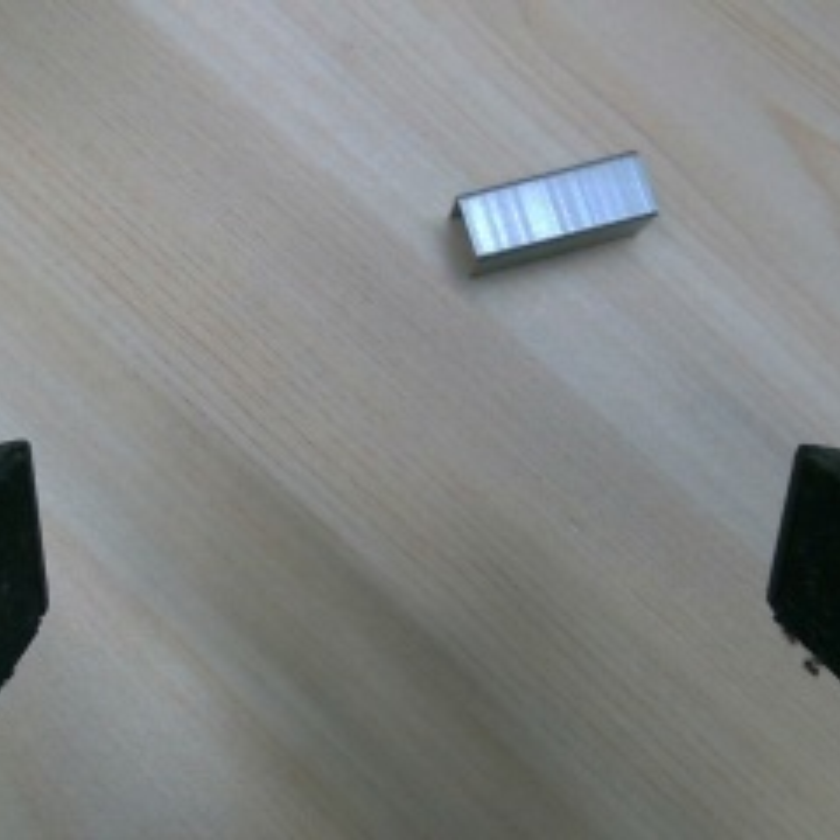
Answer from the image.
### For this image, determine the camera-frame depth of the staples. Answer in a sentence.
The staples have a depth from the camera of 13.4 centimeters.

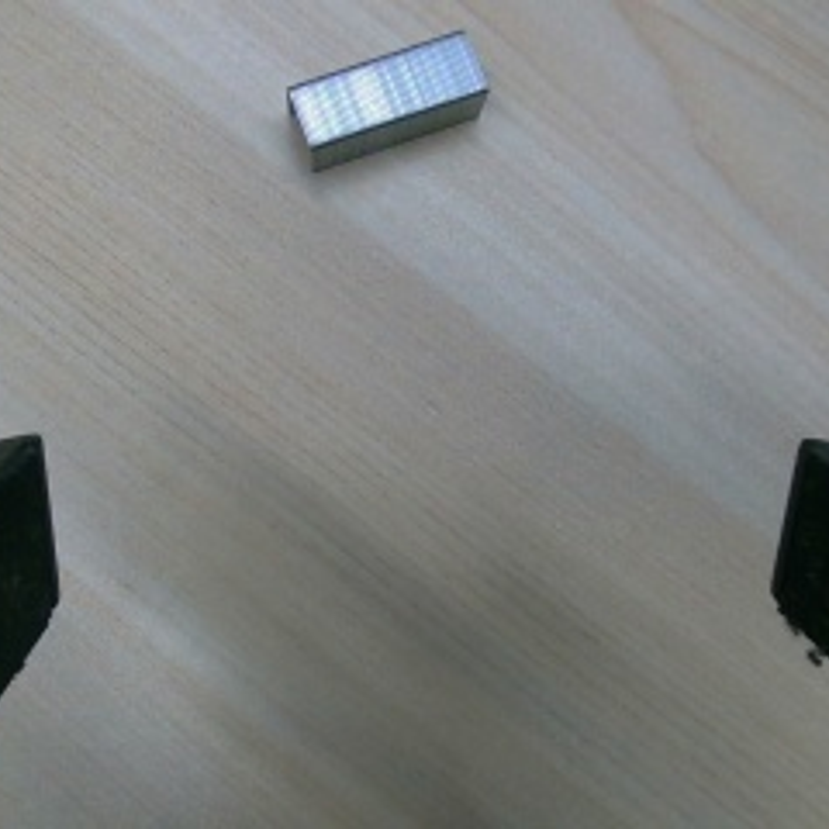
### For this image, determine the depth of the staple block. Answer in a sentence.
The staple block has a depth from the camera of 13.2 centimeters.

